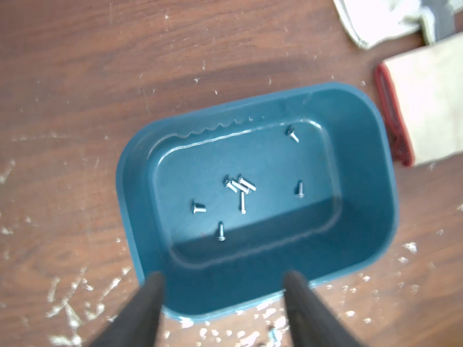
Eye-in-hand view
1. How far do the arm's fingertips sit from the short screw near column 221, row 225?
Something like 5.2 inches.
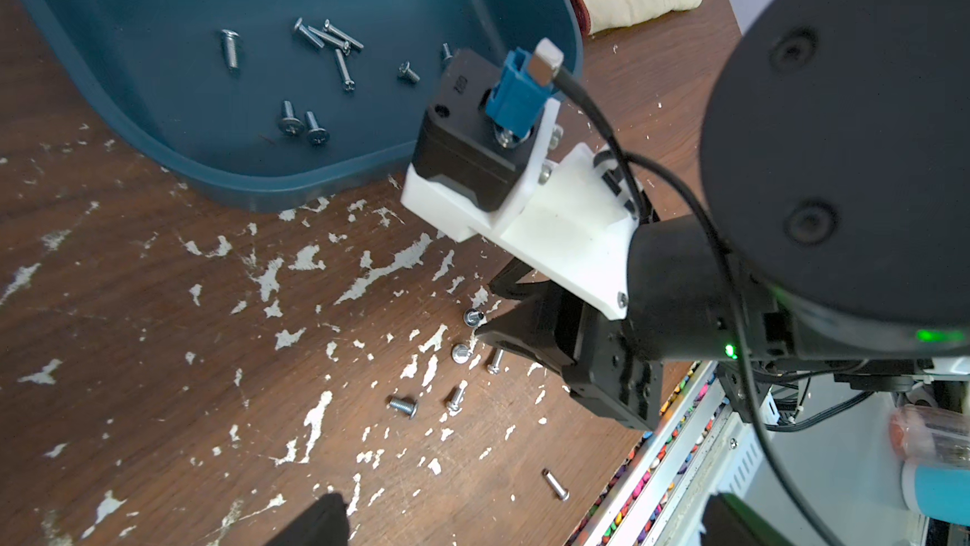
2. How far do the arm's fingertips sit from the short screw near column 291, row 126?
Something like 8.5 inches.
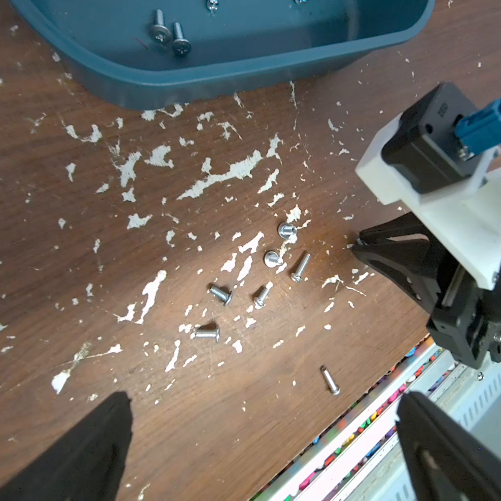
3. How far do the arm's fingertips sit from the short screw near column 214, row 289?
Something like 4.2 inches.
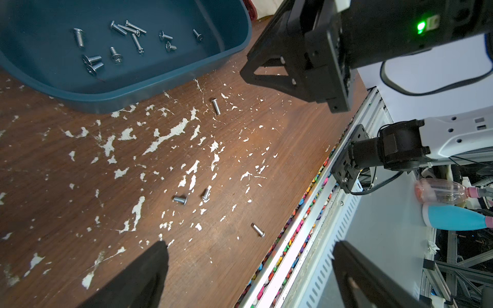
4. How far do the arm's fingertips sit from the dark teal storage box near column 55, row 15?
Something like 11.2 inches.
